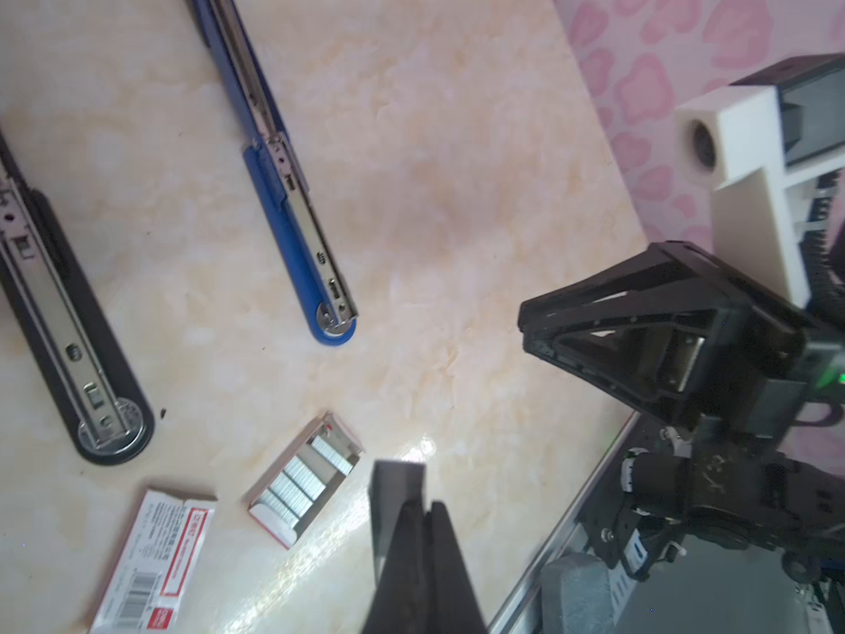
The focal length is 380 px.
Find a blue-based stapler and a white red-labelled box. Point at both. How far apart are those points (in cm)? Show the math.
Blue-based stapler: at (330, 312), depth ≈ 28.5 cm
White red-labelled box: at (154, 568), depth ≈ 21.5 cm
Offset in the image plane ≈ 15.5 cm
Depth offset = 28.5 − 21.5 = 7.0 cm
Distance = √(offset in the image plane² + depth offset²) = √(15.5² + 7.0²) = 17.0 cm
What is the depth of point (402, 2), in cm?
40.2
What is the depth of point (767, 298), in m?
0.164
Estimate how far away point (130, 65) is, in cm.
25.9
